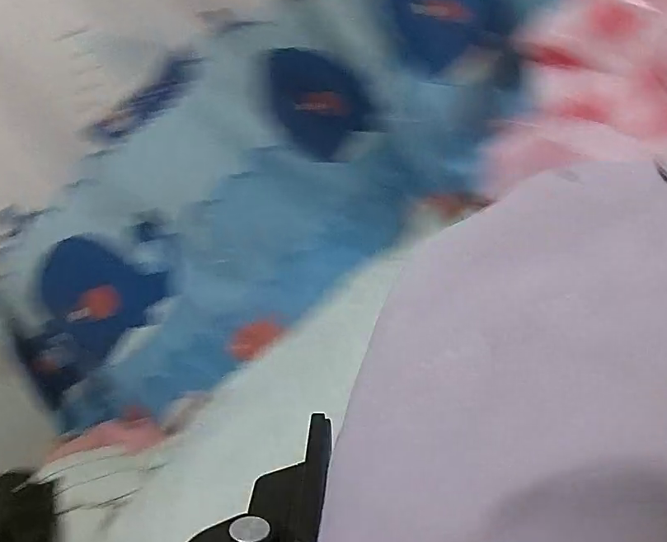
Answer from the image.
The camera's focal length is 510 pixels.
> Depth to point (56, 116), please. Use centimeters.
77 centimeters
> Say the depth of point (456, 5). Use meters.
0.65 meters
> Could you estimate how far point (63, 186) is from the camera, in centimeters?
81 centimeters
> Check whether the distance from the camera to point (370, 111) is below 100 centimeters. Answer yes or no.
Yes
